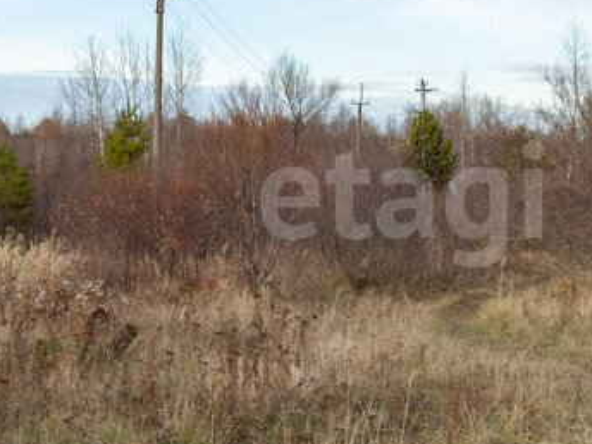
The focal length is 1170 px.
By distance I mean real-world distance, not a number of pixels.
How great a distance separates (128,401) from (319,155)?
36.6ft

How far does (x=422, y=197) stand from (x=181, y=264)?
15.8ft

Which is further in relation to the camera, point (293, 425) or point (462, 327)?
point (462, 327)

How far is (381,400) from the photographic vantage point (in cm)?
871

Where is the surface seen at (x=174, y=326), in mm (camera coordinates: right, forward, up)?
(-1100, 10861, -962)

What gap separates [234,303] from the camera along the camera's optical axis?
13.0 metres

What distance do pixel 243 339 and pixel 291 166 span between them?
8720mm

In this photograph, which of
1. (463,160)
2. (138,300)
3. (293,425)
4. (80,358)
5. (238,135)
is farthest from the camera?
(463,160)

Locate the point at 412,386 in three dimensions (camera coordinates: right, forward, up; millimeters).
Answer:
(927, 9202, -1307)

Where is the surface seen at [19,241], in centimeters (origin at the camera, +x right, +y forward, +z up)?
(-382, 1673, -29)

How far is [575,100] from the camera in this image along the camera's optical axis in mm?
17002

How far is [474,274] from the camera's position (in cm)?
2052

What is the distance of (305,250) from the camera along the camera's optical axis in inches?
739

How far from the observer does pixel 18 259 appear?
14557mm

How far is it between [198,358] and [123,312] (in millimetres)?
2255

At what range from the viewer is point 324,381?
28.5 feet

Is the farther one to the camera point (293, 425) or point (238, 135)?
point (238, 135)

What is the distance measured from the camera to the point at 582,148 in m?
17.0

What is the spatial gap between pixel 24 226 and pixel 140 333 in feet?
87.2

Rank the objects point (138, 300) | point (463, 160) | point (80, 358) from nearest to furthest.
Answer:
point (80, 358)
point (138, 300)
point (463, 160)

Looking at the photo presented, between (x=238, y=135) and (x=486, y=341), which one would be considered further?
(x=238, y=135)

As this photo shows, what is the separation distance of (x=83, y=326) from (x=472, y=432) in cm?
365

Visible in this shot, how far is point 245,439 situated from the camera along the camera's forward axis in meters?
7.70
